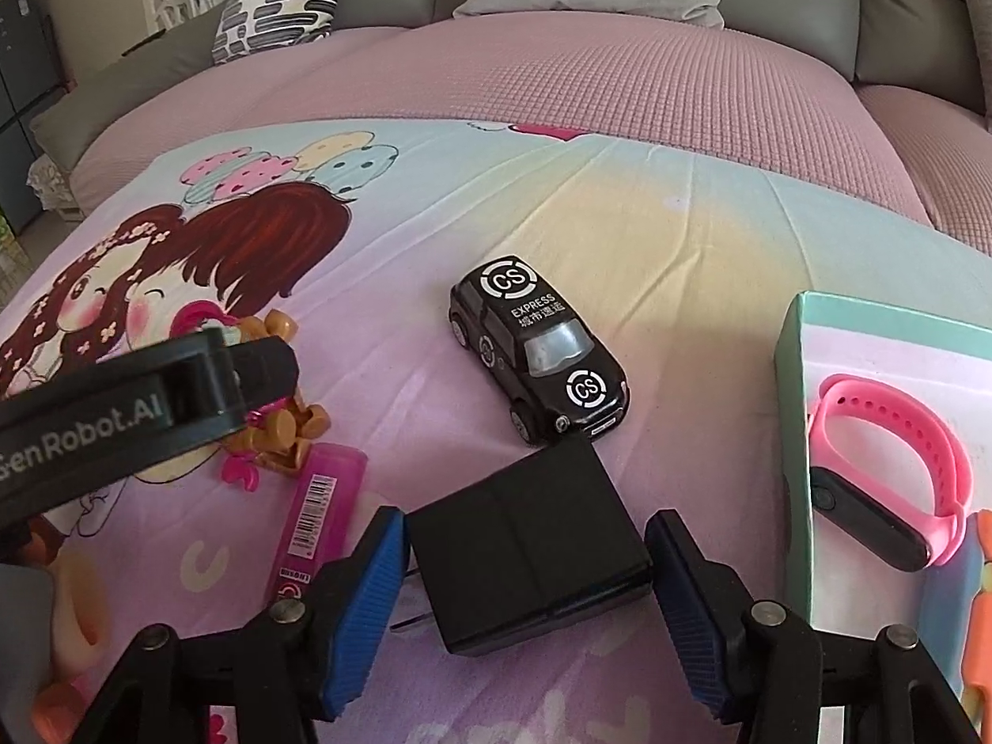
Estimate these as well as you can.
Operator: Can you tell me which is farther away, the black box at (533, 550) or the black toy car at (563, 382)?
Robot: black toy car
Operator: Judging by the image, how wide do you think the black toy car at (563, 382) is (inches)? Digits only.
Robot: 1.3
